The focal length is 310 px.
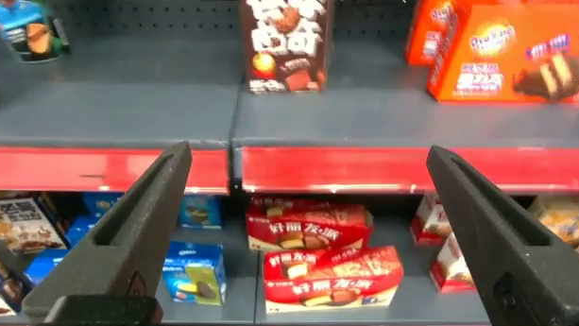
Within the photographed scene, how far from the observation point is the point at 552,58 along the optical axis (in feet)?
0.981

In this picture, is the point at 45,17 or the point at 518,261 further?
the point at 45,17

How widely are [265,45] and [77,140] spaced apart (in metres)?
0.185

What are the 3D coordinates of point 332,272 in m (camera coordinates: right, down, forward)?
(0.066, 0.168, 0.473)

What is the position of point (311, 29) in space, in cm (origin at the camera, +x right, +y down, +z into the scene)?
(2.0, -12.5, 29.0)

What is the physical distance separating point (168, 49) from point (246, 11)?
20.0 cm

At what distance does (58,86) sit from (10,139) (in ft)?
0.348

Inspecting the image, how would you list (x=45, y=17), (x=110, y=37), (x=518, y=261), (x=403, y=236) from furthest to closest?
(x=403, y=236) → (x=110, y=37) → (x=45, y=17) → (x=518, y=261)

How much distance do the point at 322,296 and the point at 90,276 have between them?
0.482 meters

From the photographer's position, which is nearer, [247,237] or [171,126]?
[171,126]

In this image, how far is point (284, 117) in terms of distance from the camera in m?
0.292

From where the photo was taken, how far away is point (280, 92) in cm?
33.1

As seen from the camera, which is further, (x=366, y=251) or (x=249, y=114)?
(x=366, y=251)

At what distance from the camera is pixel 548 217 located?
537mm

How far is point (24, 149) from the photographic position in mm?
256

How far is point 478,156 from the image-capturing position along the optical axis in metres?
0.267

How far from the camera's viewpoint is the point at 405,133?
277 mm

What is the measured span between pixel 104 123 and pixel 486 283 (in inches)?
11.92

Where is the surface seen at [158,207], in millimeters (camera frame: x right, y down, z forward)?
(-39, 13, 91)

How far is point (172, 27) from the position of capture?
0.471 m

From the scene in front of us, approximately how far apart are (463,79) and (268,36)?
0.201m

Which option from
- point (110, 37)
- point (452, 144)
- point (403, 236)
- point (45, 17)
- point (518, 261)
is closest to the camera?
point (518, 261)

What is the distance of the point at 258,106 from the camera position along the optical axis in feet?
1.009
